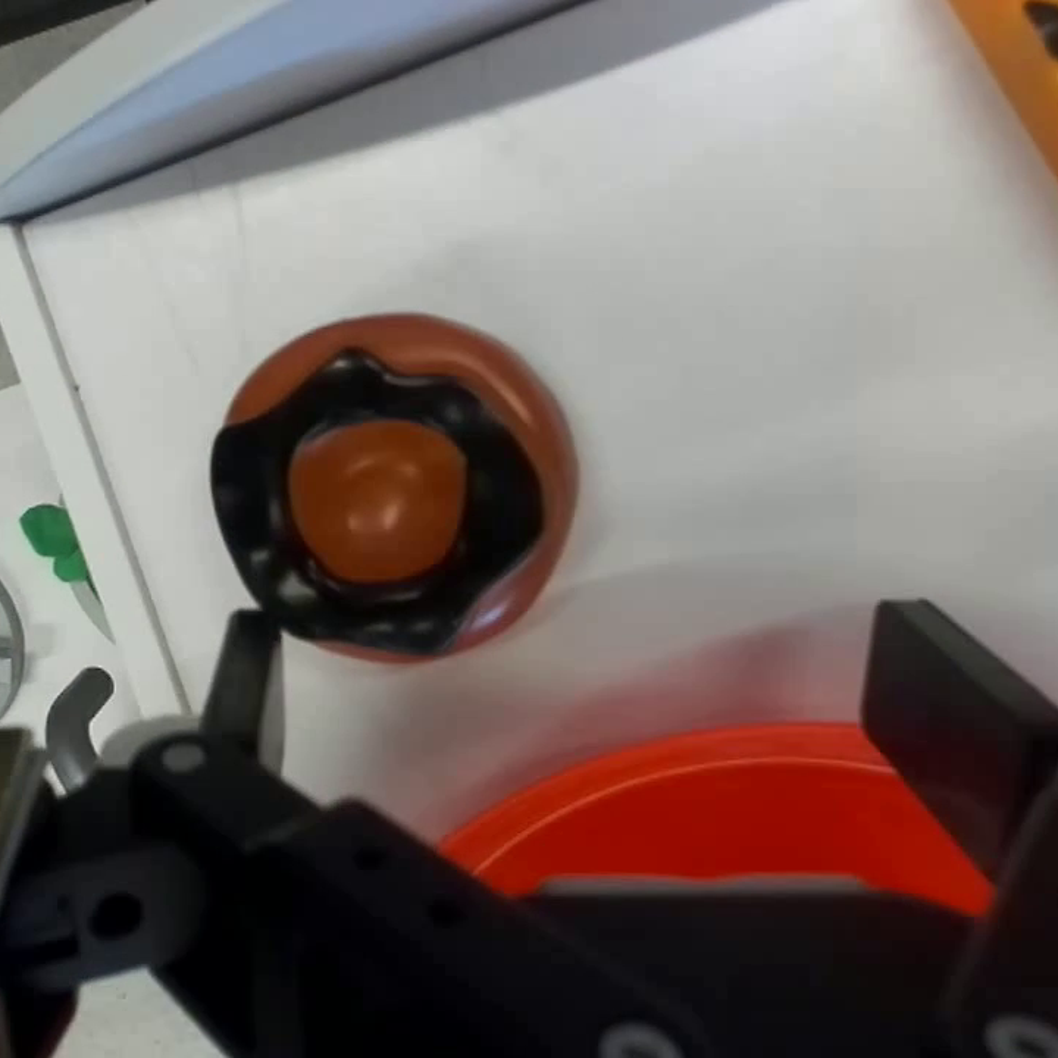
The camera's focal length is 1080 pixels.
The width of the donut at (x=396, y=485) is 6.0 cm.
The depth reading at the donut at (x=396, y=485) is 16.7 cm.
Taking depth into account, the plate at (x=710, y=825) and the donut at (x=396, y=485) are 8.6 cm apart.
